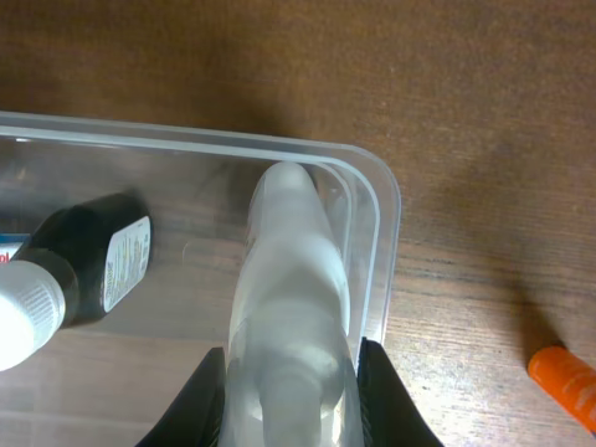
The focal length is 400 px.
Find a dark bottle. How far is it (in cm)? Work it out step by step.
Location: (75, 268)
Opposite edges: (21, 246), (77, 325)
Size in the image = √((77 − 21)² + (325 − 246)²) = 97 px
Actual size ≈ 3.5 cm
Depth = focal length × actual size / size in the image = 400 × 3.5 / 97 = 14.4 cm
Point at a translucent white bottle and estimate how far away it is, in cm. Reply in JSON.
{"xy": [289, 366], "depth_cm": 7.6}
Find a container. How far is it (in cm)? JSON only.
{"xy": [86, 396], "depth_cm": 25.2}
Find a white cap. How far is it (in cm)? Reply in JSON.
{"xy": [0, 311], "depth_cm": 11.6}
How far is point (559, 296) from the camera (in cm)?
23.8
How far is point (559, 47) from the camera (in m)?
0.212
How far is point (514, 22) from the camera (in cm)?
21.0
